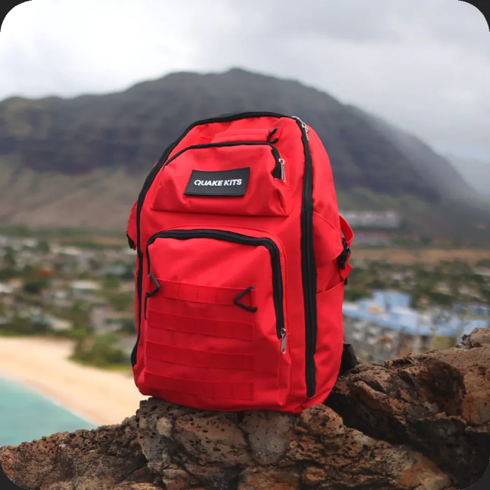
What is the depth value of the webbing strap at (202, 387)?
The webbing strap at (202, 387) sits about 3.9 feet away.

what depth is the black logo patch at
Roughly 4.1 feet.

is the camera less than 2 feet away from the red backpack
True or false?
False.

